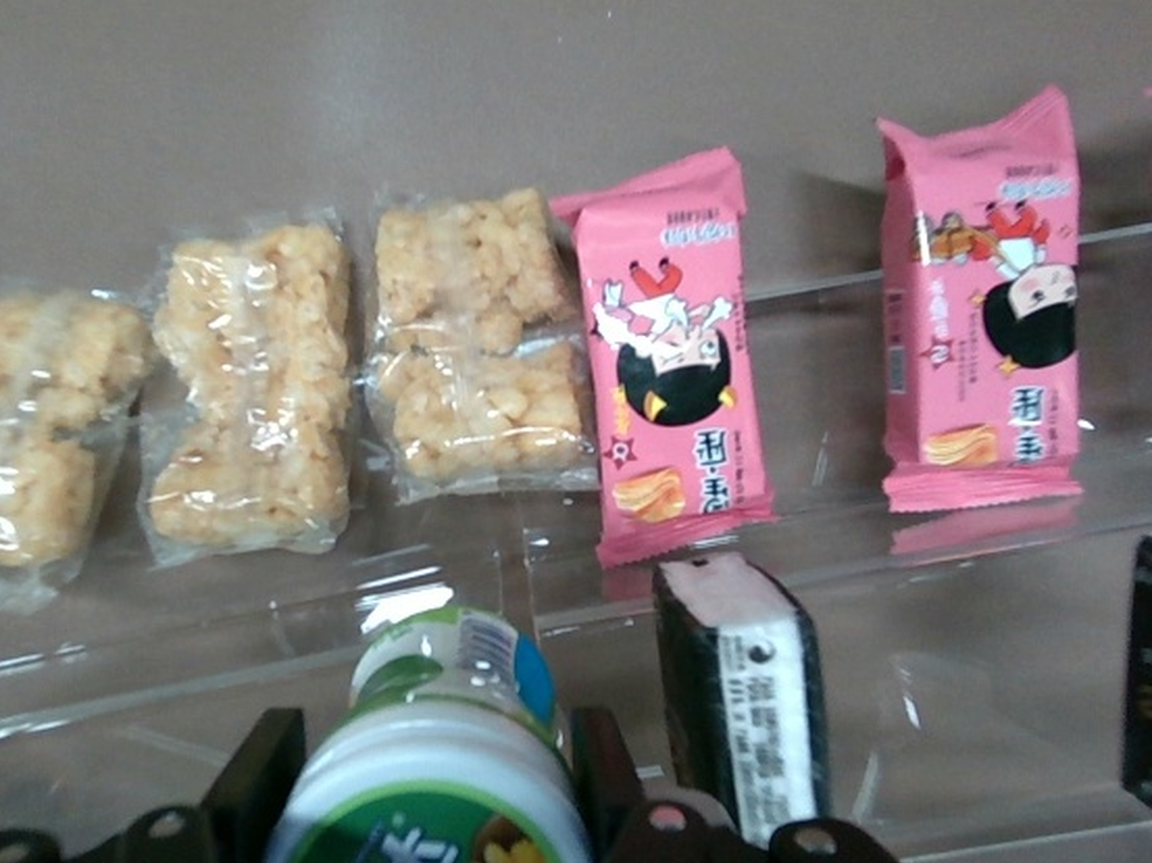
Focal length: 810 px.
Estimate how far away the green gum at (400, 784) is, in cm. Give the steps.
Real span ≈ 4.3 cm
Edge pixels: (296, 784), (571, 784)
Apparent span = 571 − 296 = 275 px
Depth = focal length × real span / apparent span = 810 × 4.3 / 275 = 12.7 cm
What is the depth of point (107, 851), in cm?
10.2
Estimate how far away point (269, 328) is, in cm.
26.5
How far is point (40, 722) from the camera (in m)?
0.309
